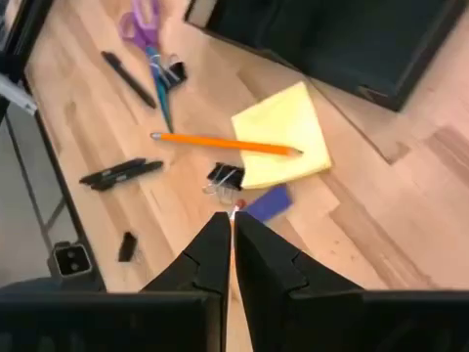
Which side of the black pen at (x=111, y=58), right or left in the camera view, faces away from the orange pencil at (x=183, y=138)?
Left.
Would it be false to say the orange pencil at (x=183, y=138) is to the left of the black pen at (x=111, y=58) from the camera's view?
Yes.
